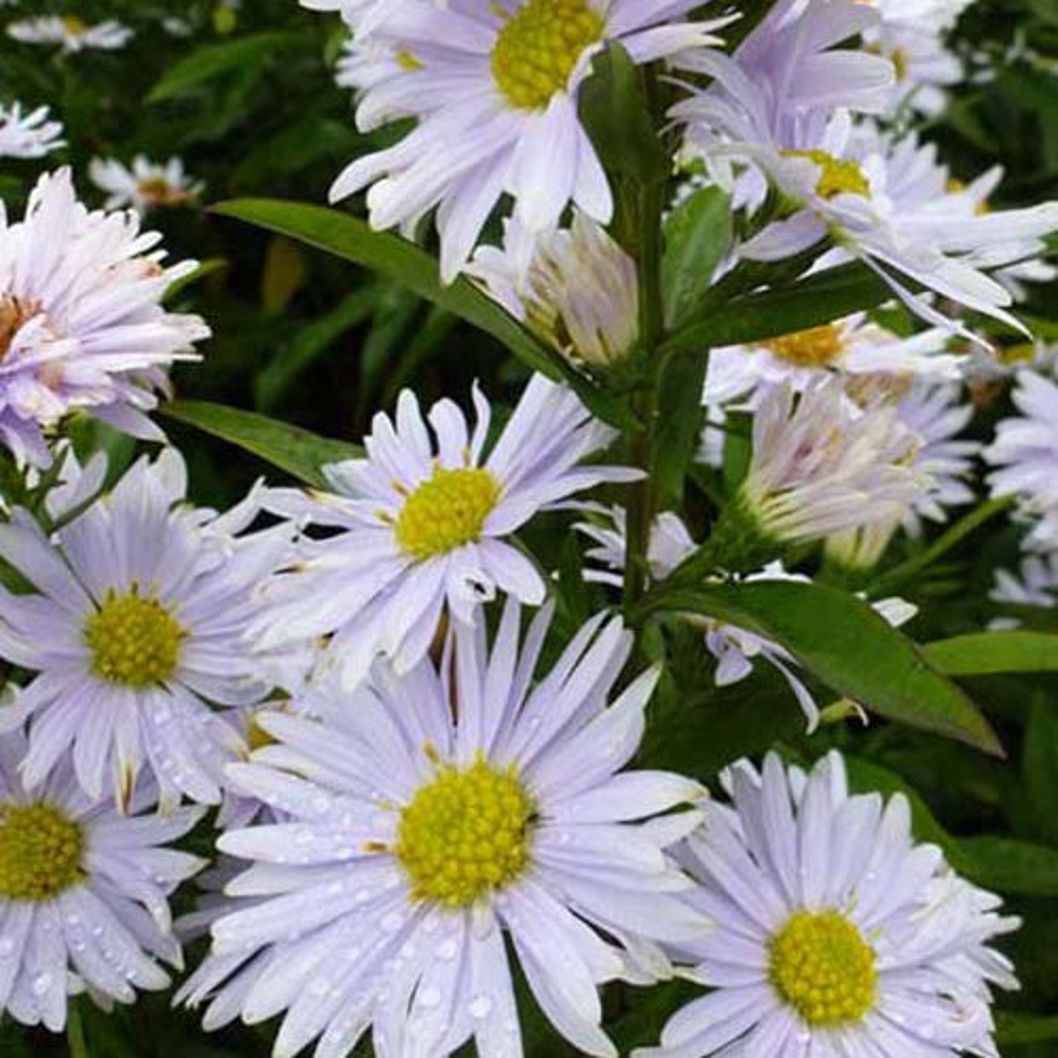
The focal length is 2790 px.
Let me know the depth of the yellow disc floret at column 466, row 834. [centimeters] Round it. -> 19 centimeters
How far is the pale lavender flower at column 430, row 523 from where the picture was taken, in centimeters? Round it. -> 20 centimeters
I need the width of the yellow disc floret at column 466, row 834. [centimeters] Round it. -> 1 centimeter
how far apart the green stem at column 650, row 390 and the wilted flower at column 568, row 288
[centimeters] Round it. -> 1 centimeter
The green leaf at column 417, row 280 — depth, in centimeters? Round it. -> 20 centimeters
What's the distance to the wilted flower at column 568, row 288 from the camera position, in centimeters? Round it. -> 19 centimeters
